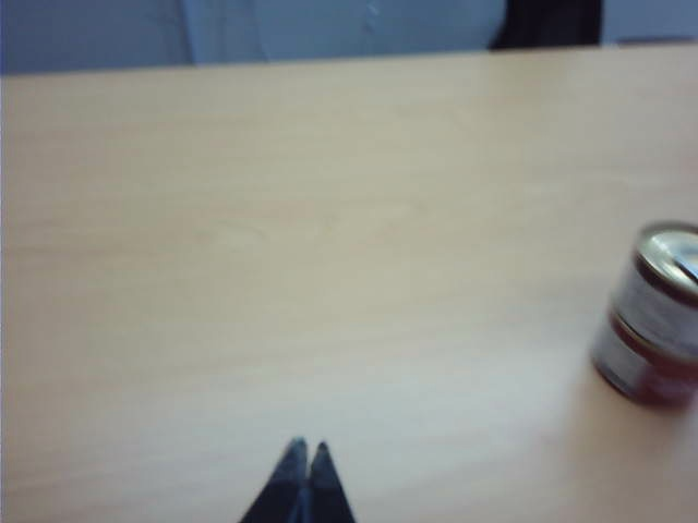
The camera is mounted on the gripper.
- how about point (61, 471), is it farther than 16 cm from the camera
A: Yes
B: No
- A: Yes
- how far is point (476, 44) from point (271, 369) in real life
A: 319.3 cm
B: 199.0 cm
- B: 199.0 cm
- Estimate the camera's range to point (476, 44).
A: 195.5 cm
B: 408.7 cm
- A: 195.5 cm
- Which one is closer up, point (388, 484) or point (271, 369)?
A: point (271, 369)
B: point (388, 484)
- B: point (388, 484)
- Work out how much farther point (313, 29) lies from the camera than point (418, 502) does.
A: 270.1 cm
B: 464.4 cm
C: 157.0 cm
- C: 157.0 cm
- Along the viewing direction, how far away is point (677, 97)?
A: 108.6 cm
B: 32.3 cm
C: 199.2 cm
D: 59.2 cm
- D: 59.2 cm
